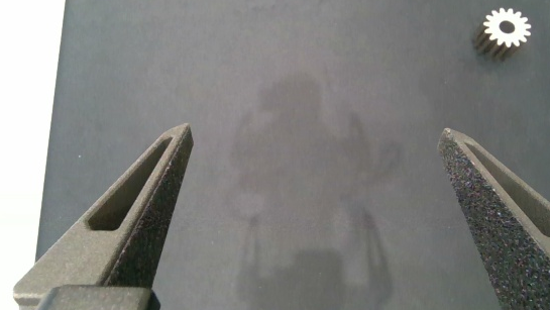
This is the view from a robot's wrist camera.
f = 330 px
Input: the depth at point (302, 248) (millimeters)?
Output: about 298 millimeters
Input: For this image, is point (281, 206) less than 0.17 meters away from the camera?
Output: no
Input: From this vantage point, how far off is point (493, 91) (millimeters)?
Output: about 313 millimeters
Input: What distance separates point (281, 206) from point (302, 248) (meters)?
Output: about 0.043 meters
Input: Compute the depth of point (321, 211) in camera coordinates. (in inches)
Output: about 12.0 inches
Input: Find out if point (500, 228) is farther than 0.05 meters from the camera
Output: yes
